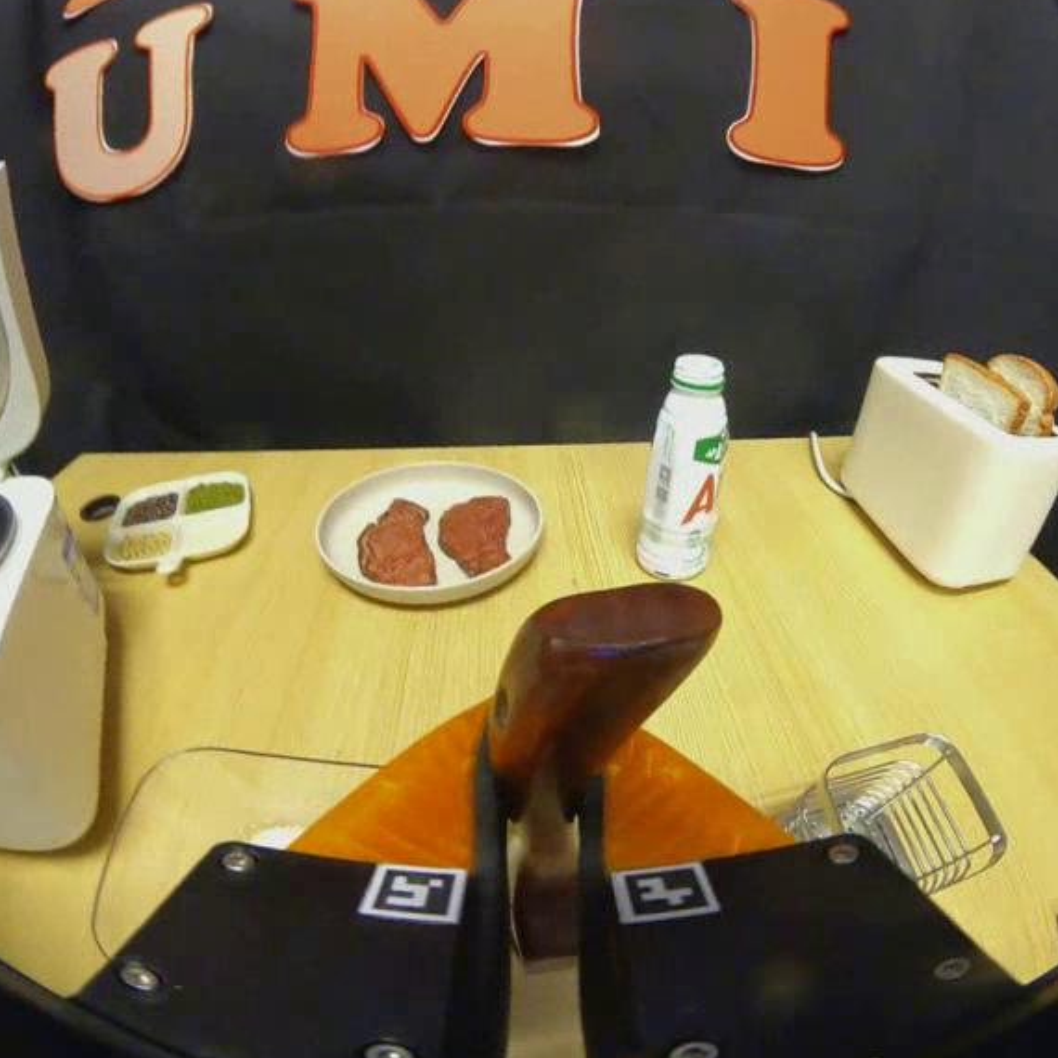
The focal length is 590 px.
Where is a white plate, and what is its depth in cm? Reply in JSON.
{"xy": [440, 485], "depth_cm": 59.8}
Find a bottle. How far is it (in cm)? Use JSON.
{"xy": [687, 442], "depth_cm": 41.8}
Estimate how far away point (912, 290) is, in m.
0.66
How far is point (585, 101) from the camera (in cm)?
55.1
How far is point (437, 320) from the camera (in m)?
0.69
